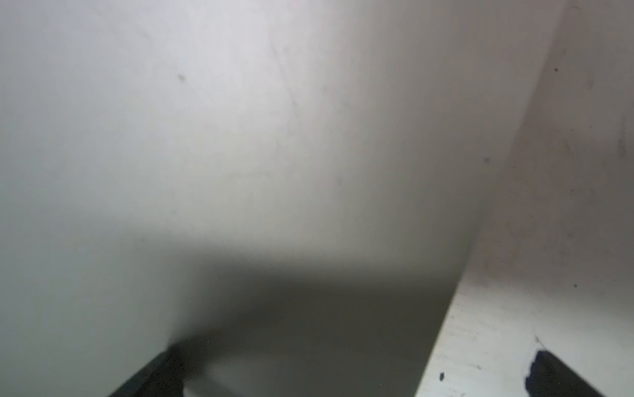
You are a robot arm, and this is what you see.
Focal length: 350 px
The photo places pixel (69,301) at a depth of 10cm.
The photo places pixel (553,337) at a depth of 15cm.
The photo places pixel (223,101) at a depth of 7cm.
